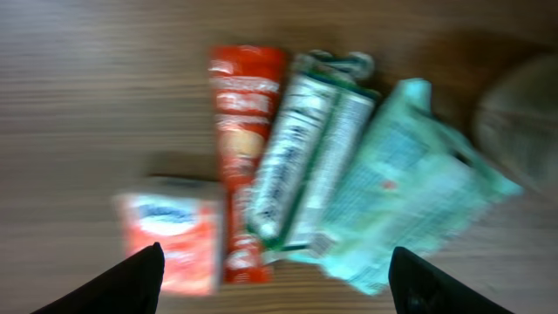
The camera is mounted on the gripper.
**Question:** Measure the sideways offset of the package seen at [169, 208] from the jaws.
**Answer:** 0.061 metres to the left

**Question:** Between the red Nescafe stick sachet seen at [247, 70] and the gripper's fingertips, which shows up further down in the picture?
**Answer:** the gripper's fingertips

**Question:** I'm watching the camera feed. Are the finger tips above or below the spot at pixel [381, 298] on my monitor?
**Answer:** above

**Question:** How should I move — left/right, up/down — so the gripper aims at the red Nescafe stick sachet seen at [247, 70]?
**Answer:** 0.016 metres to the left, then 0.050 metres up

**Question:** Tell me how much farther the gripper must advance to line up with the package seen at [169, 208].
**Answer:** 0.062 metres

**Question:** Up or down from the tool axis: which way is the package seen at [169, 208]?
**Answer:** down

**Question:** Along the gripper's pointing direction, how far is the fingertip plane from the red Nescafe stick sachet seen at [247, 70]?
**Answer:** 0.083 metres

